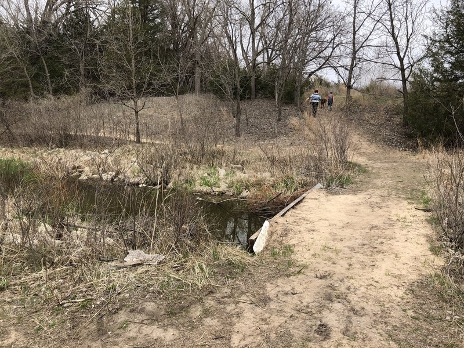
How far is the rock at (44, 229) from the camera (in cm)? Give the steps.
Endpoints: (37, 229), (52, 229)
Real size ≈ 23.2 cm
Size in the image = 52 − 37 = 15 px
Focal length ≈ 340 px
Depth = focal length × real size ÷ size in the image = 340 × 23.2 ÷ 15 = 525.9 cm
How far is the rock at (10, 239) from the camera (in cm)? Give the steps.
Endpoints: (2, 238), (22, 240)
Real size ≈ 29.2 cm
Size in the image = √((22 − 2)² + (240 − 238)²) = 20 px
Depth = focal length × real size ÷ size in the image = 340 × 29.2 ÷ 20 = 496.4 cm
